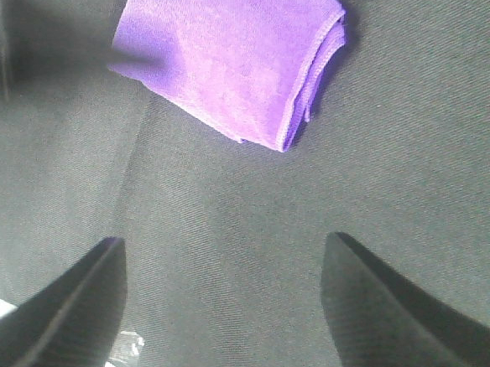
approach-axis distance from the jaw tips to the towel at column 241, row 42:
22.2 cm
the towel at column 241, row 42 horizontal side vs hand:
Right
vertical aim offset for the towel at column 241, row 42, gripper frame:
4.1 cm up
